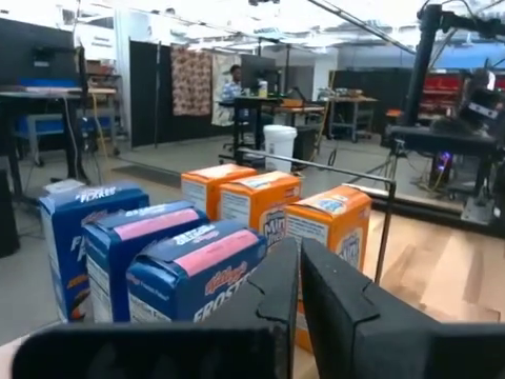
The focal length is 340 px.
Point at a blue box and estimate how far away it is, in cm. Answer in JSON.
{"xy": [186, 274], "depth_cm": 16.9}
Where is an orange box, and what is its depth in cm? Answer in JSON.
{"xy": [200, 180], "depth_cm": 33.8}
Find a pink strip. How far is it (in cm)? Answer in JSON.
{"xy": [221, 248], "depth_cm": 18.9}
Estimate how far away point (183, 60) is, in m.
5.548
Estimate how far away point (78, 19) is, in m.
4.823
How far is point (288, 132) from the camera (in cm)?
431.5
